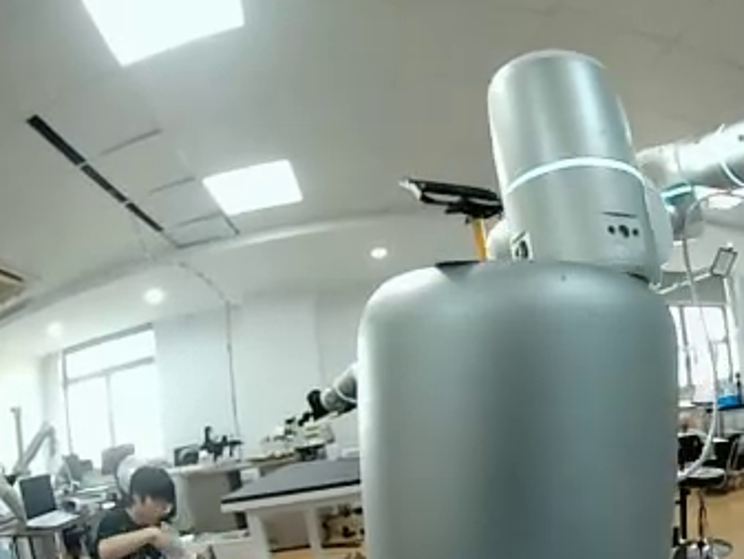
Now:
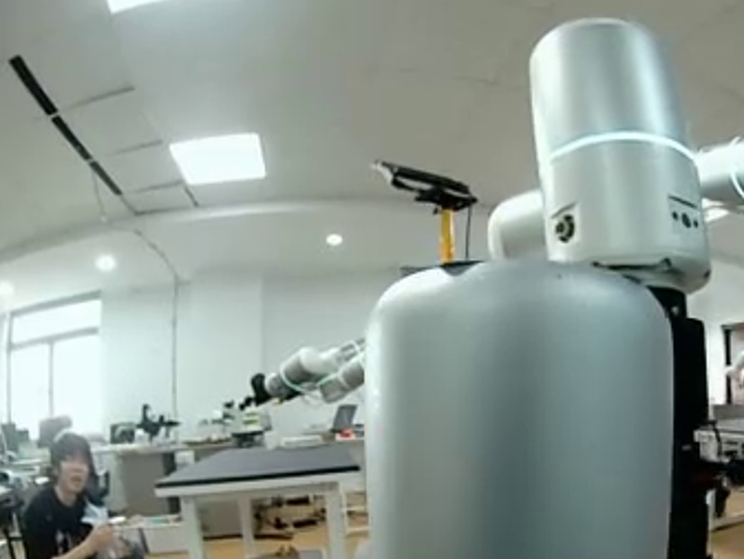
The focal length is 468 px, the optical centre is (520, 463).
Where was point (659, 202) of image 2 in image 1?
[598, 219]
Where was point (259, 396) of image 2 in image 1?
[317, 411]
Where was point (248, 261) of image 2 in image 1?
[296, 281]
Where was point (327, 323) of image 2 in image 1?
hidden
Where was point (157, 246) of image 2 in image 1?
[204, 275]
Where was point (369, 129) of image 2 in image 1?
[397, 144]
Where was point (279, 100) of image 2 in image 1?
[303, 126]
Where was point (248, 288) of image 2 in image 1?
[299, 307]
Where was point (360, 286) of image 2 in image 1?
hidden
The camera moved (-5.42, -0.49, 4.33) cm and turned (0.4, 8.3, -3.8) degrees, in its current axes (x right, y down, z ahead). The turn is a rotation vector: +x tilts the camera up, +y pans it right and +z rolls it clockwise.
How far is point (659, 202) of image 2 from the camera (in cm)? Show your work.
Same point in image 1: (598, 219)
Lens distortion: too large to triangulate
Estimated depth: about 20.6 cm
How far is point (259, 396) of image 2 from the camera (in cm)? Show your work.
Same point in image 1: (317, 411)
Lens distortion: too large to triangulate
Estimated depth: about 151.6 cm
